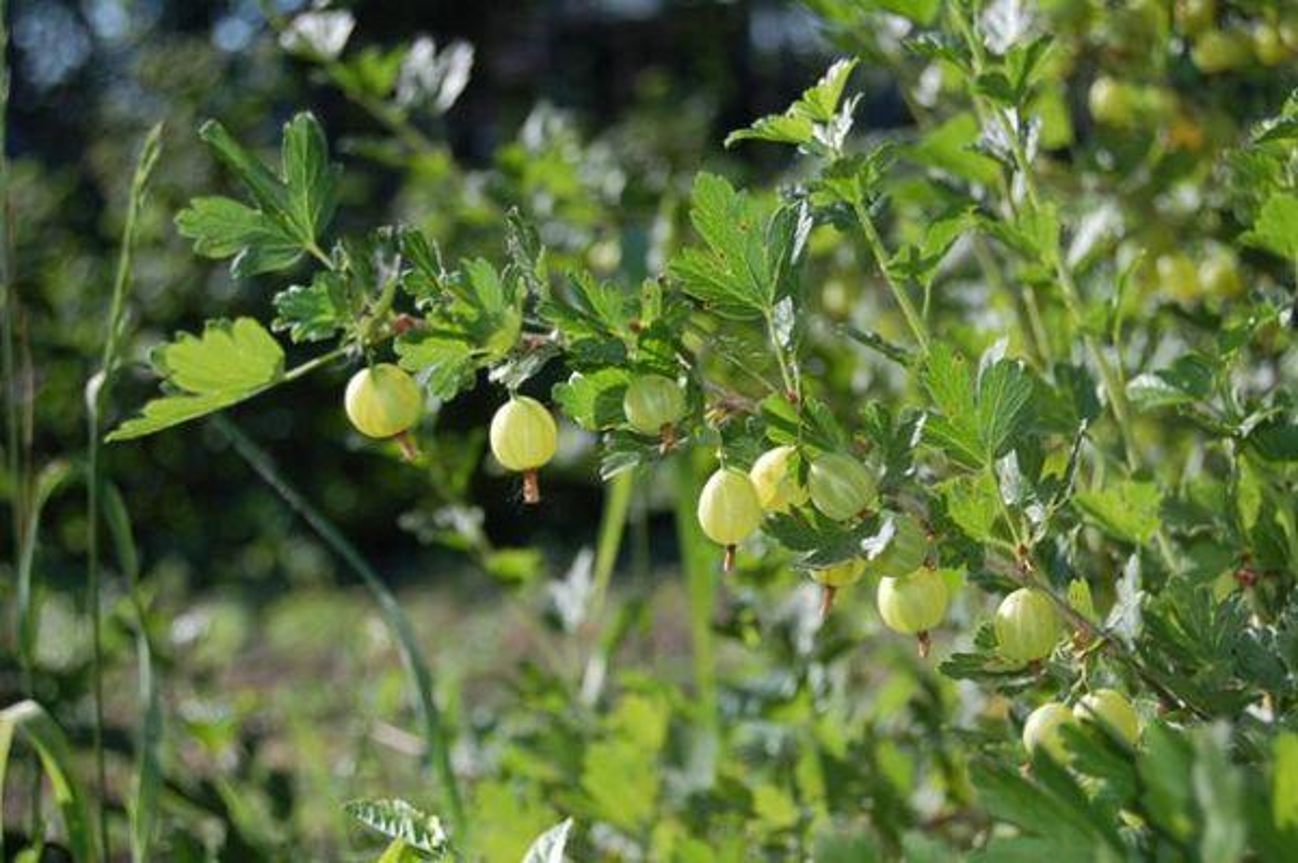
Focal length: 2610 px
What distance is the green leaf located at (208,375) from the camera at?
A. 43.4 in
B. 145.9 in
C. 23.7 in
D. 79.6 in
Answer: C
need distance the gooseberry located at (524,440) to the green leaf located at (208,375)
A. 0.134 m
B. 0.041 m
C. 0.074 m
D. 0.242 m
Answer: C
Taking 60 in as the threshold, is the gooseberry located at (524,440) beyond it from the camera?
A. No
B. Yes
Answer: A
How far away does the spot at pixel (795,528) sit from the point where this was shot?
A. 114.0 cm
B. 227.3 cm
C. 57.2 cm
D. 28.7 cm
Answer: C
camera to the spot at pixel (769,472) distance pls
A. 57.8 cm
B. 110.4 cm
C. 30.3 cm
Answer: A
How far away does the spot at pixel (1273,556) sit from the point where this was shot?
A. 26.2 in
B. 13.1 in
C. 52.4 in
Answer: A
